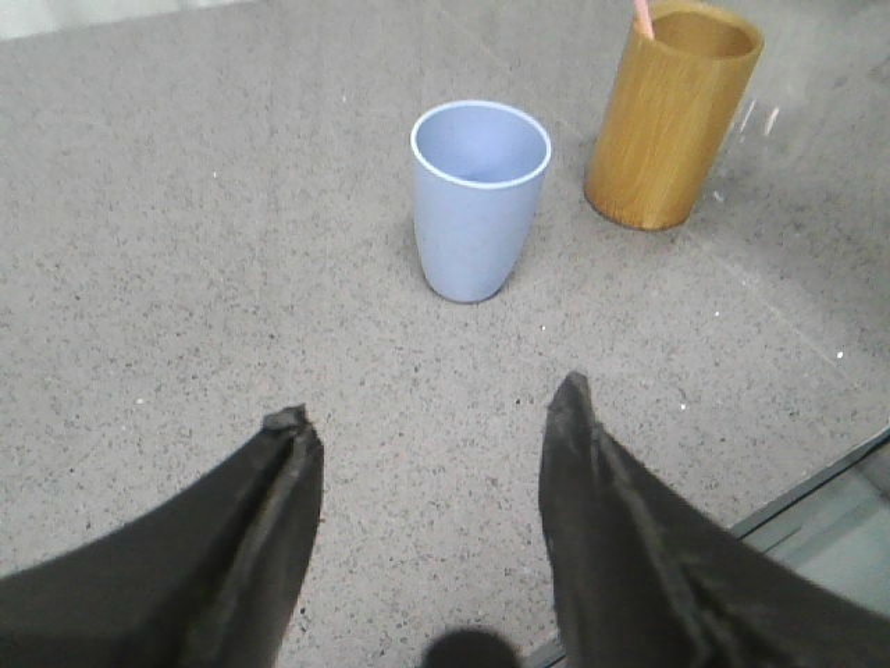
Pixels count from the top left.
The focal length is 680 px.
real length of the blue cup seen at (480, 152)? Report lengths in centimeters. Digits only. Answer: 12
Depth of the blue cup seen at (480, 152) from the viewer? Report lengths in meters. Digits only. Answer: 0.42
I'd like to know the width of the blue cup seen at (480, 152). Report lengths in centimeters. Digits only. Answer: 7
